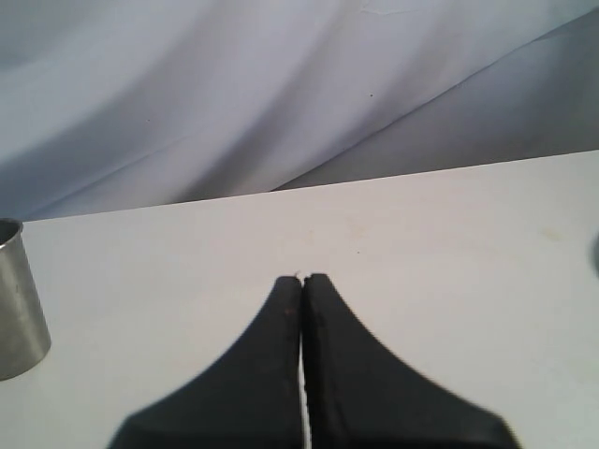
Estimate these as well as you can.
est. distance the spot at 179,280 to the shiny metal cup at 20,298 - 15.5 centimetres
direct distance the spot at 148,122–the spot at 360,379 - 80.7 centimetres
